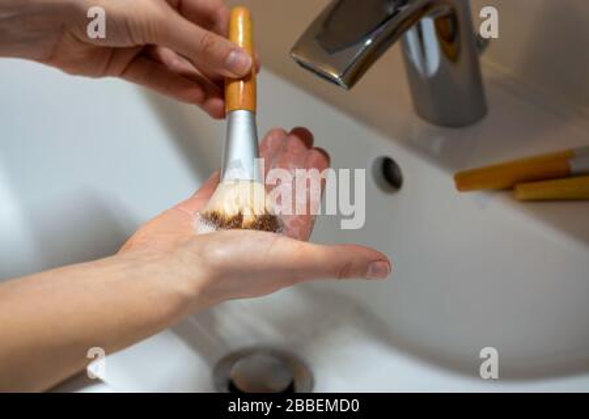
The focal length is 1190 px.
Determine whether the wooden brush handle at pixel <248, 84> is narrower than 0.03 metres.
yep
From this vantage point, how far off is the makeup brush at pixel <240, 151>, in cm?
69.4 centimetres
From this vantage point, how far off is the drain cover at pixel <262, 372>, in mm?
744 millimetres
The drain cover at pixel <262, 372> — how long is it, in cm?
6.1 centimetres
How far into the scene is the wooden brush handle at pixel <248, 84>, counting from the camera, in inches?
28.1 inches
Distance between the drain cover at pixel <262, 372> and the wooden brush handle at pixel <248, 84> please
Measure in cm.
17.9 centimetres
